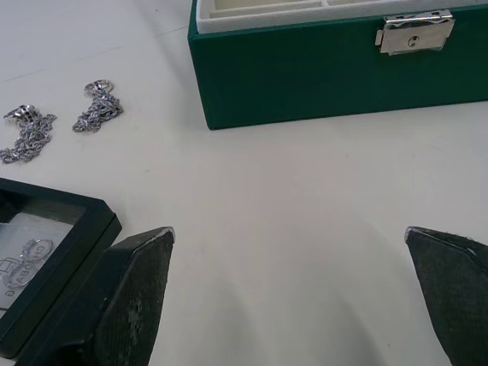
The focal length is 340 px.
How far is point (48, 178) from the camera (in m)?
0.203
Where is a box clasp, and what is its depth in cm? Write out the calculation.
Location: (410, 33)
Edges: (376, 37), (452, 28)
Apparent size = √((452 - 376)² + (37 - 28)²) = 77 px
Actual size ≈ 3.7 cm
Distance = focal length × actual size / apparent size = 340 × 3.7 / 77 = 16.3 cm
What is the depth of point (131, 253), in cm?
7.3
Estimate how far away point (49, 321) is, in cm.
13.3
